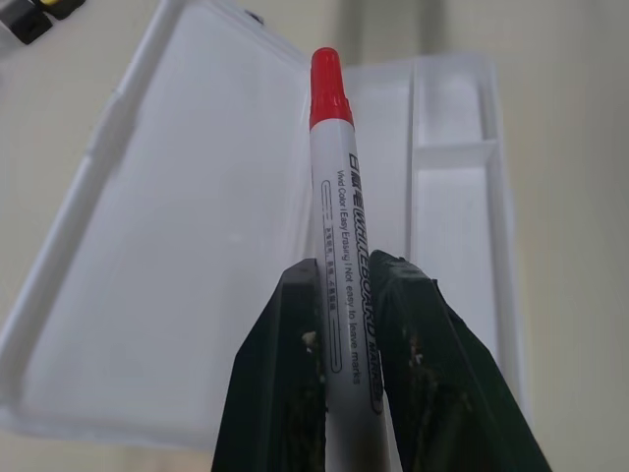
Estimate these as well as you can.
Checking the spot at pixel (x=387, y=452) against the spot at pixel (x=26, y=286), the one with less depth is the spot at pixel (x=387, y=452).
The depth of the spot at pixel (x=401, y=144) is 7.9 in.
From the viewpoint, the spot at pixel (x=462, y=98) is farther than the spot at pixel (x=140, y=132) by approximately 2.0 in.
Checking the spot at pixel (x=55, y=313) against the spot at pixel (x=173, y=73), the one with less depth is the spot at pixel (x=55, y=313).
